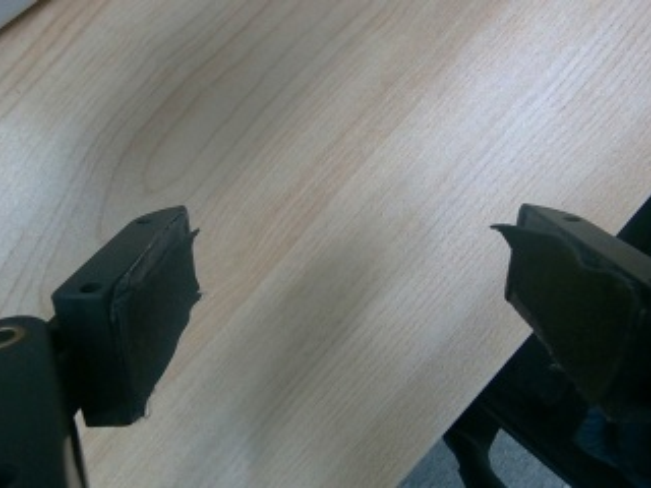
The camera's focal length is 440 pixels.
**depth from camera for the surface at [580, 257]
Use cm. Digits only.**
8.0

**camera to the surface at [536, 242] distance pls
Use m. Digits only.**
0.092

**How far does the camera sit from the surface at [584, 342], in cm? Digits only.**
7.9

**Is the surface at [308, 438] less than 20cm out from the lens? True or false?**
True.

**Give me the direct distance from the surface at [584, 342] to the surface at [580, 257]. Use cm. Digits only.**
1.5

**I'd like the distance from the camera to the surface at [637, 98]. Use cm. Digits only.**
15.2

